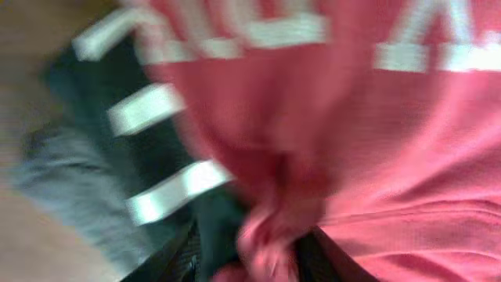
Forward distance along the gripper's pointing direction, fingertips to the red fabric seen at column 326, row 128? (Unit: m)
0.035 meters more.
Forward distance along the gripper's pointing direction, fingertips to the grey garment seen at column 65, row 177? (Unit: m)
0.043 meters more.
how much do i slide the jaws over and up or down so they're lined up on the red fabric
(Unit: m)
Correction is 0.034 meters to the right and 0.027 meters up.
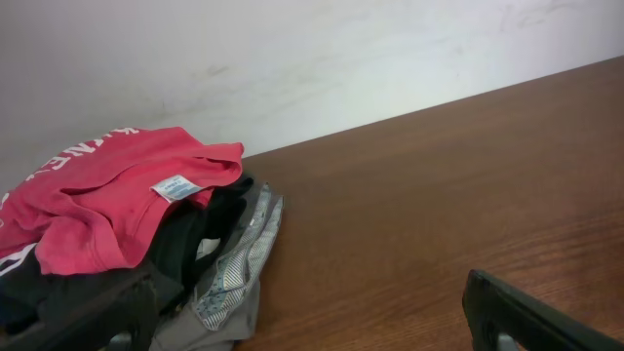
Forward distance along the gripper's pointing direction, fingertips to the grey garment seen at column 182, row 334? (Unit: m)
0.088 meters more.
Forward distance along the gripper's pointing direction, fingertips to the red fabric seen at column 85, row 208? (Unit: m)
0.155 meters more.
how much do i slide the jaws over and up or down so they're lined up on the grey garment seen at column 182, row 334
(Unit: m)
Correction is 0.097 meters to the left and 0.138 meters down.
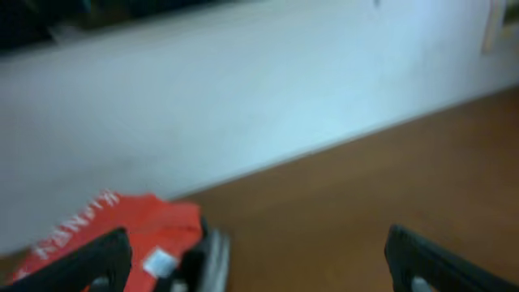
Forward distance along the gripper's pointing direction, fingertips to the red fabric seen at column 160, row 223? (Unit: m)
0.232 meters more.
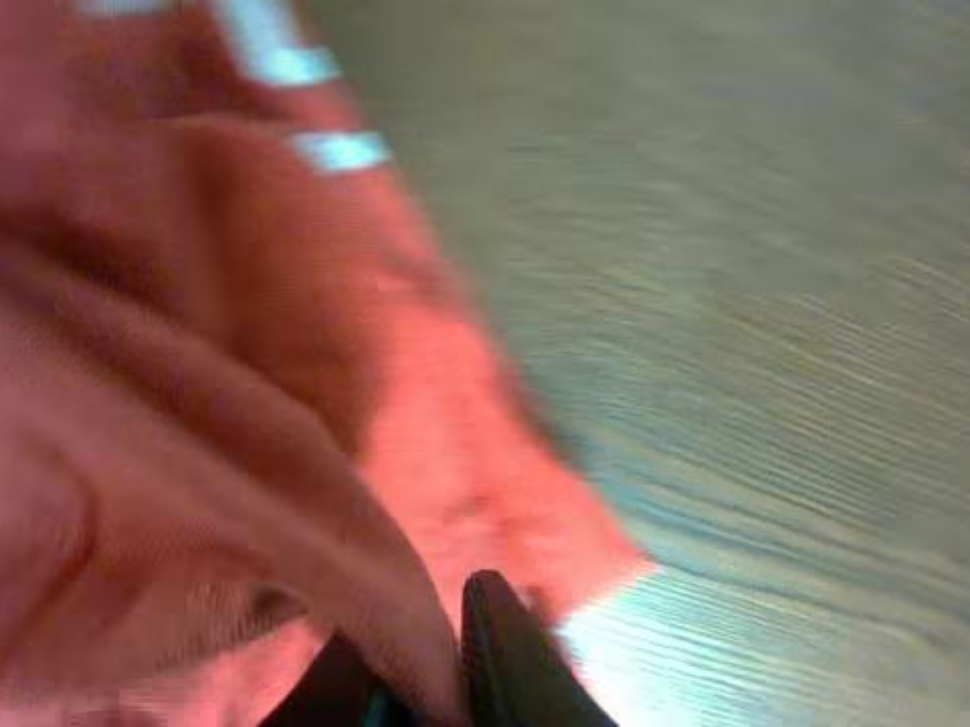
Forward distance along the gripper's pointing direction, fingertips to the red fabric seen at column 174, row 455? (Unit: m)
0.046 meters more.
